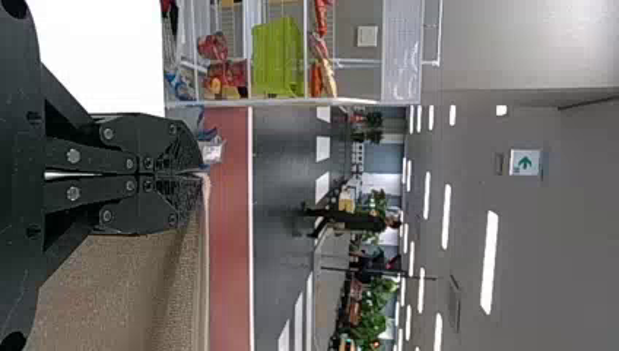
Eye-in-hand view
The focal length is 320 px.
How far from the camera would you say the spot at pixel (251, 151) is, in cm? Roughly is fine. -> The camera is 337 centimetres from the spot at pixel (251, 151).
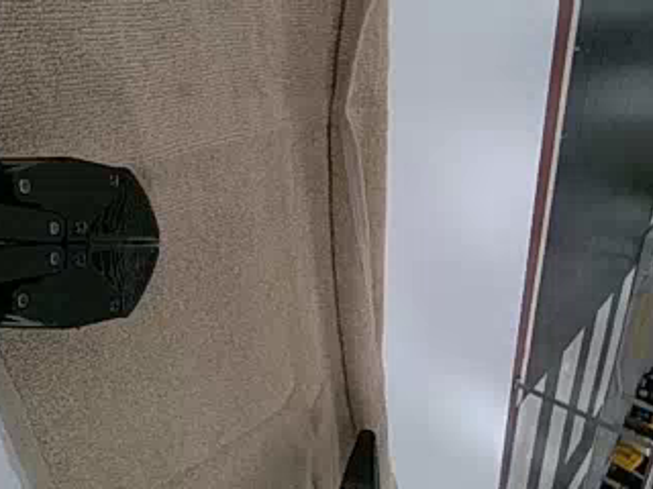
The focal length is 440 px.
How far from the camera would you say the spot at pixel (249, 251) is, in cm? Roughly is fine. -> The camera is 27 centimetres from the spot at pixel (249, 251).
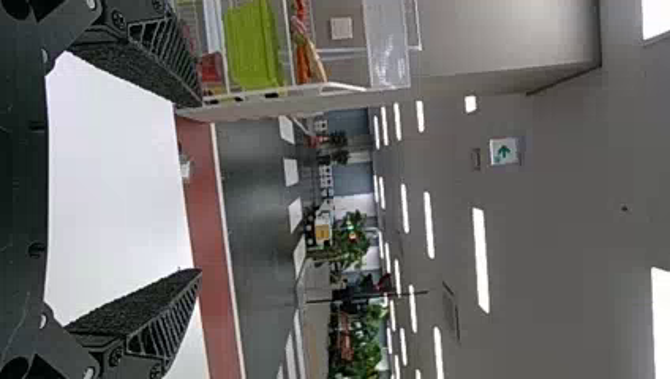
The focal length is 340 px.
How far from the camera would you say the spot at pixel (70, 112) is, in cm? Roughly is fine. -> The camera is 36 centimetres from the spot at pixel (70, 112).
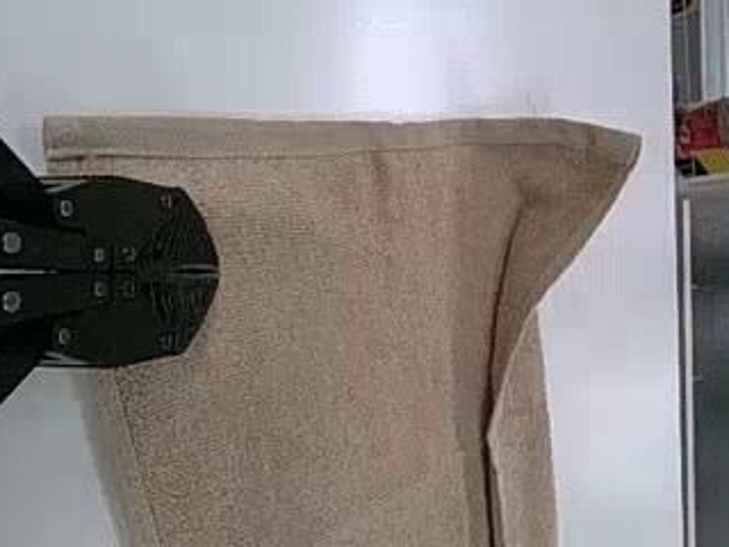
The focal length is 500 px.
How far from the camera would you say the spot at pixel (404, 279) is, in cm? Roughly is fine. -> The camera is 30 centimetres from the spot at pixel (404, 279).
